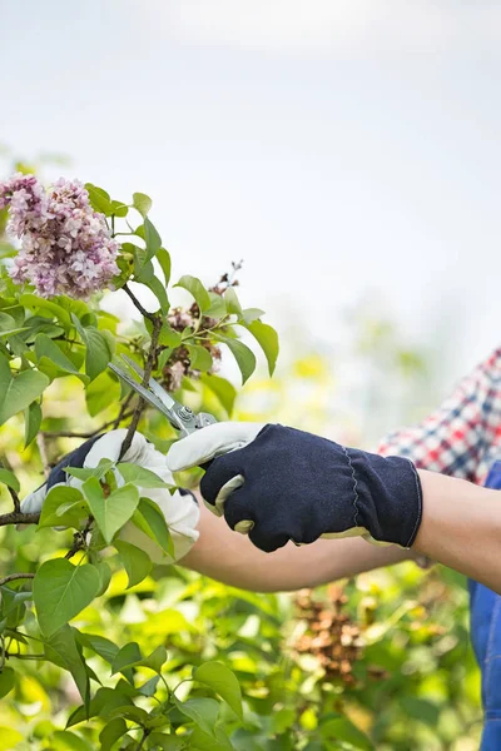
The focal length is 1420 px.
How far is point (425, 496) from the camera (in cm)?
127.8
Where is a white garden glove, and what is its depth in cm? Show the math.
Pixel: (301, 485)
Endpoints: (168, 457), (421, 512)
Apparent span = sqrt((421 - 168)**2 + (512 - 457)**2) = 259 px
Physical span ~ 22.3 cm
Depth = focal length * physical span / apparent span = 1420 * 22.3 / 259 = 122.3 cm
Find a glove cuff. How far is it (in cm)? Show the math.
Pixel: (386, 496)
Endpoints: (367, 452), (408, 547)
Apparent span = sqrt((408 - 367)**2 + (547 - 452)**2) = 103 px
Physical span ~ 9.2 cm
Depth = focal length * physical span / apparent span = 1420 * 9.2 / 103 = 126.8 cm
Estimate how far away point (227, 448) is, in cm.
122.5
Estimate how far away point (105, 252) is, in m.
1.155
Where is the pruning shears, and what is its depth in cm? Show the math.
Pixel: (163, 399)
Endpoints: (108, 363), (206, 427)
Apparent span = sqrt((206 - 108)**2 + (427 - 363)**2) = 117 px
Physical span ~ 10.5 cm
Depth = focal length * physical span / apparent span = 1420 * 10.5 / 117 = 127.4 cm
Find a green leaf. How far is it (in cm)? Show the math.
Pixel: (63, 592)
Endpoints: (39, 623), (85, 563)
Apparent span = sqrt((85 - 39)**2 + (623 - 563)**2) = 76 px
Physical span ~ 5.7 cm
Depth = focal length * physical span / apparent span = 1420 * 5.7 / 76 = 106.5 cm
